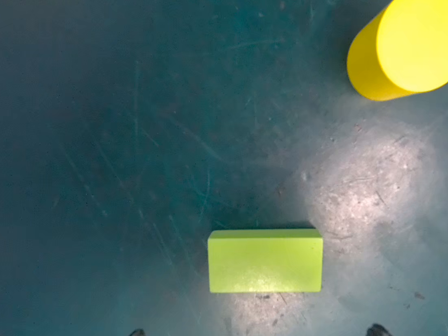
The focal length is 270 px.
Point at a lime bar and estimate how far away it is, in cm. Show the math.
Position in the image: (258, 260)
Opposite edges: (208, 261), (322, 260)
Span in pixels = sqrt((322 - 208)**2 + (261 - 260)**2) = 114 px
True span ~ 5.0 cm
Distance = focal length * true span / span in pixels = 270 * 5.0 / 114 = 11.8 cm
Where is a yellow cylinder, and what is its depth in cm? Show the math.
Position in the image: (410, 49)
Opposite edges: (380, 13), (446, 82)
Span in pixels = sqrt((446 - 380)**2 + (82 - 13)**2) = 95 px
True span ~ 3.0 cm
Distance = focal length * true span / span in pixels = 270 * 3.0 / 95 = 8.5 cm
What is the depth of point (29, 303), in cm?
13.9
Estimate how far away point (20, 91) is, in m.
0.120
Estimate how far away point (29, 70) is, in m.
0.119
